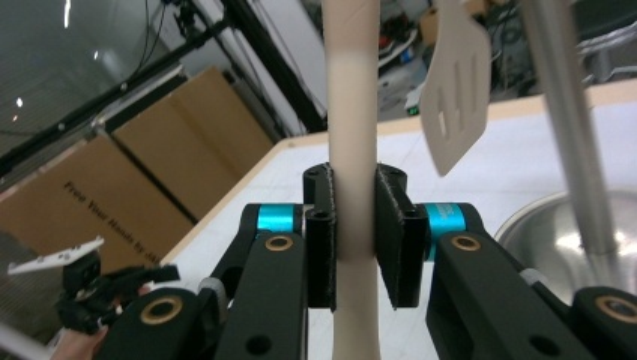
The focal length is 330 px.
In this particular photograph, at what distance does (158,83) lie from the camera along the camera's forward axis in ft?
6.957

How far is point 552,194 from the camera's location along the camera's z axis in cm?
27.3

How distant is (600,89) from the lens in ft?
1.129

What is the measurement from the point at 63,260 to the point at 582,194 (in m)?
0.510

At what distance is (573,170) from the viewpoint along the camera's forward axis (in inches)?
7.30

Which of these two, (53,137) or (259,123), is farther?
(259,123)

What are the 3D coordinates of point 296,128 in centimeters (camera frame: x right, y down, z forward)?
(-12.1, -27.6, 177.7)

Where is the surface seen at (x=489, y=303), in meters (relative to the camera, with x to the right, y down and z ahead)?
(0.027, 0.020, 0.052)

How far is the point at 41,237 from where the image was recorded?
1.634 metres

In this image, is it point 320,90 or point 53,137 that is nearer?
point 53,137

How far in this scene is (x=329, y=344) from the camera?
0.291m

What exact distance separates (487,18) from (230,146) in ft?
5.349

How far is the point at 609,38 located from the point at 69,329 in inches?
49.03

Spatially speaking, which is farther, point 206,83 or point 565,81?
point 206,83

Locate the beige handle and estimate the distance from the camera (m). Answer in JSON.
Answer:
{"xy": [353, 135], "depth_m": 0.092}

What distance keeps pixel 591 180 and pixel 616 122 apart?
0.172 m

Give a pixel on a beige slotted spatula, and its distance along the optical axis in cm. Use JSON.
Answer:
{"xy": [454, 83], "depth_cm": 20.5}

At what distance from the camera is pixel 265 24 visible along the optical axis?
1.471 meters

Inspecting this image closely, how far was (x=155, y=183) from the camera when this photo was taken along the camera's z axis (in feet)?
6.371
